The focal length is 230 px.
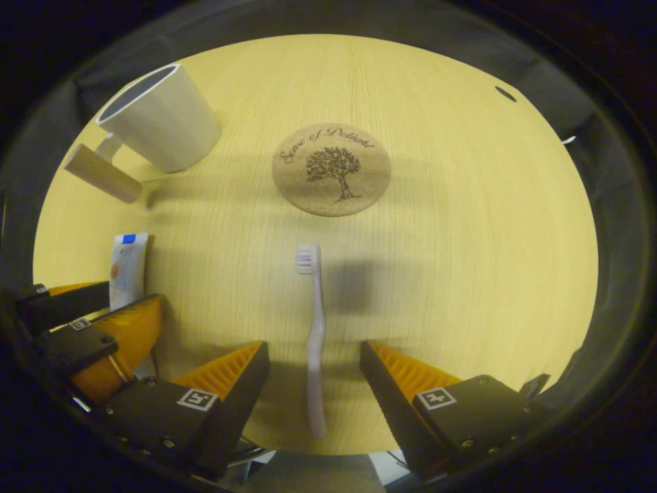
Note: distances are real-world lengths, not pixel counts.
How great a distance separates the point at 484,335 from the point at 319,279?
134 millimetres

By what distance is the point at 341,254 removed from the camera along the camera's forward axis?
0.134m

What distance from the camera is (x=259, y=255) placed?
132 millimetres

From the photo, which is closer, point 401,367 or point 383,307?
point 401,367

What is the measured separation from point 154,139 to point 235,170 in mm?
67

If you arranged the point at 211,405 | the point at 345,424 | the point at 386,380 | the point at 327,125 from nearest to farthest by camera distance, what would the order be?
1. the point at 211,405
2. the point at 386,380
3. the point at 345,424
4. the point at 327,125

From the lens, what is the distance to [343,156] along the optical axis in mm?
142

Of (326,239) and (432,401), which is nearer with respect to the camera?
(432,401)

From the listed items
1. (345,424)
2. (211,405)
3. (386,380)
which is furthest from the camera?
(345,424)

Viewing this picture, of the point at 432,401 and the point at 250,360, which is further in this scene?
the point at 250,360

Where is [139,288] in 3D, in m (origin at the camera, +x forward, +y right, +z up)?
(0.114, -0.133, -0.030)

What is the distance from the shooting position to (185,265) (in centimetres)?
12.9

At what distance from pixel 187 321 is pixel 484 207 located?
23.9 cm

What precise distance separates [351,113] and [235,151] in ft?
0.328

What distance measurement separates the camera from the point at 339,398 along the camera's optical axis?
11.6 cm

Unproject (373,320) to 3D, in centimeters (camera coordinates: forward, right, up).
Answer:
(12.7, 2.8, -4.9)

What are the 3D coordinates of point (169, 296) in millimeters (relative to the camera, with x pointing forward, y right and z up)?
(124, -110, -37)

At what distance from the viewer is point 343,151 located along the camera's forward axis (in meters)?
0.143

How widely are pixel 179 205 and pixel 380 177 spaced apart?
0.467 feet

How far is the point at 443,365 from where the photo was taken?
12.2cm

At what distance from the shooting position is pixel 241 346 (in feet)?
0.396

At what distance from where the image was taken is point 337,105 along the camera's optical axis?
160mm

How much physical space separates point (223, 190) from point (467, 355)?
8.68 inches
